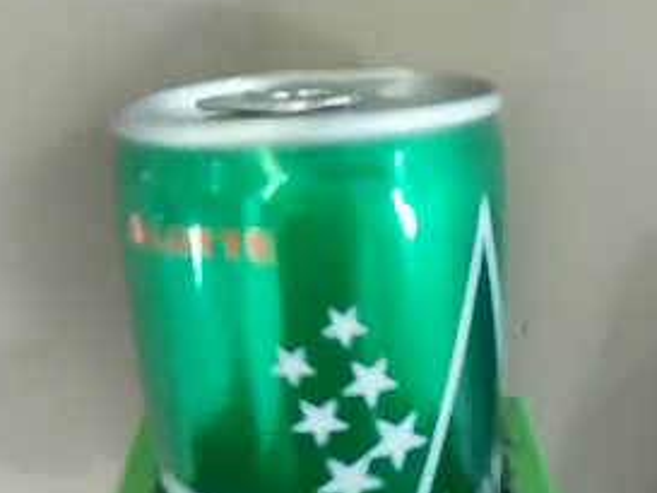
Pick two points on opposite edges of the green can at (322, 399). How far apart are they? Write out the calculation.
Physical size ≈ 5.1 cm
Edge pixels: (147, 402), (500, 396)
Size in pixels = √((500 − 147)² + (402 − 396)²) = 353 px
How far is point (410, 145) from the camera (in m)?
0.103
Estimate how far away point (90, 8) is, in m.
0.129
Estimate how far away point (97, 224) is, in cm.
14.4
